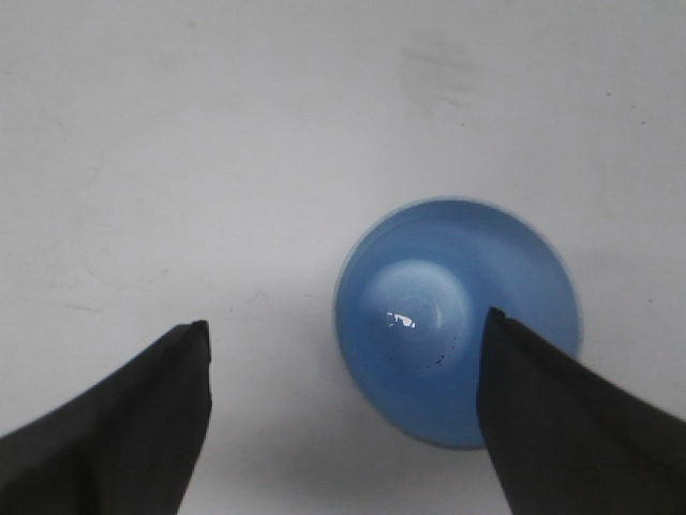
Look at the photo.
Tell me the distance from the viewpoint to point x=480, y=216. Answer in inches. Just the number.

7.1

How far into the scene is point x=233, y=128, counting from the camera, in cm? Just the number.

25.2

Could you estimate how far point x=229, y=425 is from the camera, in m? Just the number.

0.230

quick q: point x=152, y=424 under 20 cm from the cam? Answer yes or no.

Yes.

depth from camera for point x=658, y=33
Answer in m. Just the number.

0.265

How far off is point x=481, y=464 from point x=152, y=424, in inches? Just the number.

7.2

